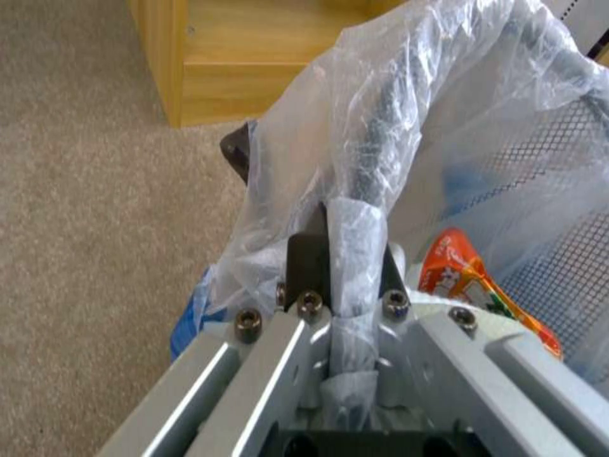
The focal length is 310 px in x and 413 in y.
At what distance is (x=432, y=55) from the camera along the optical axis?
12.5cm
